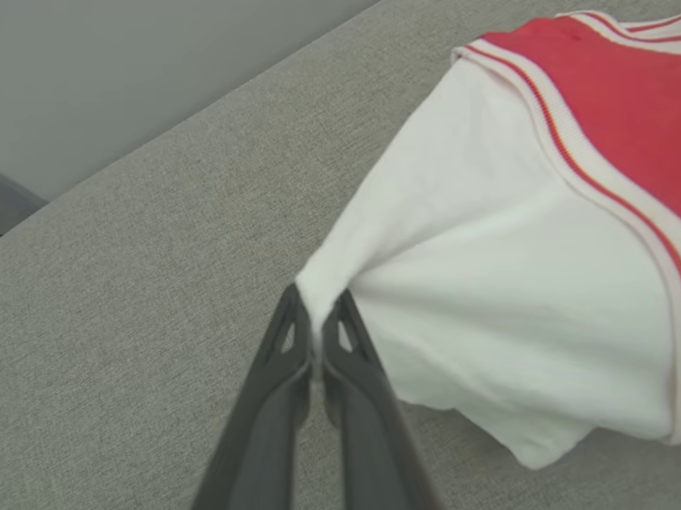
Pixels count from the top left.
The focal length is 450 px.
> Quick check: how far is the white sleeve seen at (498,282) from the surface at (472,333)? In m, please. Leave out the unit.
0.016
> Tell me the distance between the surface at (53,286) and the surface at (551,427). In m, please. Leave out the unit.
0.264
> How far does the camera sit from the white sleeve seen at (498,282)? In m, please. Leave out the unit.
0.127
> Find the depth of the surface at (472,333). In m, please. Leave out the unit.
0.128
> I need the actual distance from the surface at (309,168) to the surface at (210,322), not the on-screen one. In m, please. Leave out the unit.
0.099
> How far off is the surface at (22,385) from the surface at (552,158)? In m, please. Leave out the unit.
0.280
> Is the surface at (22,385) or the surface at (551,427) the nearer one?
surface at (551,427)
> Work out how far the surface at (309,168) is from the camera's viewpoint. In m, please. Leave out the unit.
0.244
